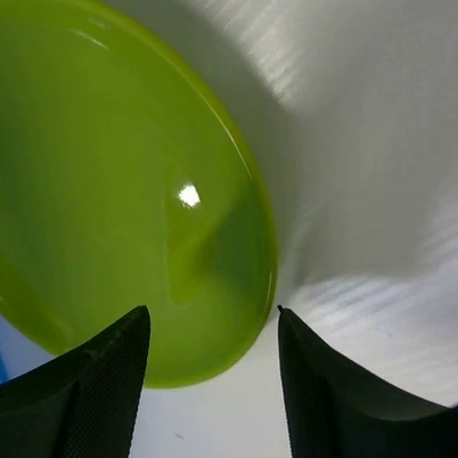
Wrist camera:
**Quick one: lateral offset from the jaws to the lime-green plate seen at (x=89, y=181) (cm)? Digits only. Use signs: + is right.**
-4.4

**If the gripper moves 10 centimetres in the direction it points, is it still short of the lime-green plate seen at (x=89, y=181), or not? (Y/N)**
N.

